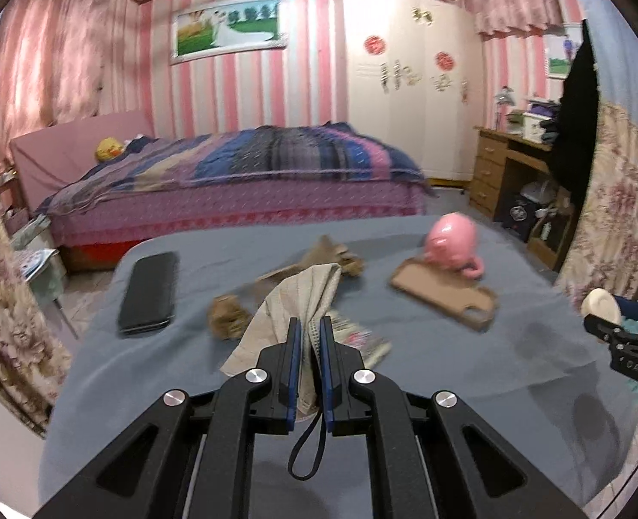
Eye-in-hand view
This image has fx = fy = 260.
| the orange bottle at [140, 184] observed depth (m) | not in this picture |
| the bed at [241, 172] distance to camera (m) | 1.01 |
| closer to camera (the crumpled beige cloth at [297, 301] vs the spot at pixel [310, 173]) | crumpled beige cloth at [297, 301] |
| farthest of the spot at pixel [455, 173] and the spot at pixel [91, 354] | spot at pixel [455, 173] |
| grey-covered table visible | yes |
